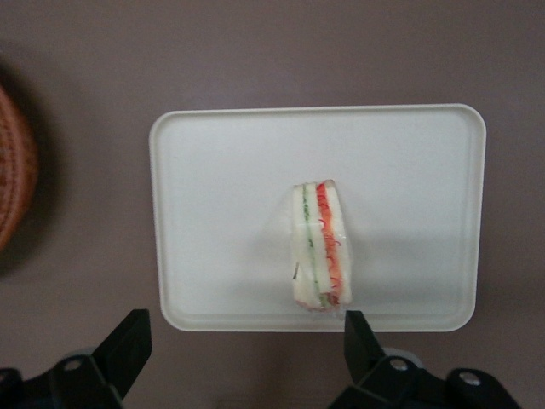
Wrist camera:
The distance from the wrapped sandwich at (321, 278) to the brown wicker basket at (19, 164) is 336 millimetres.
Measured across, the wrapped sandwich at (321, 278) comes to 58 millimetres.
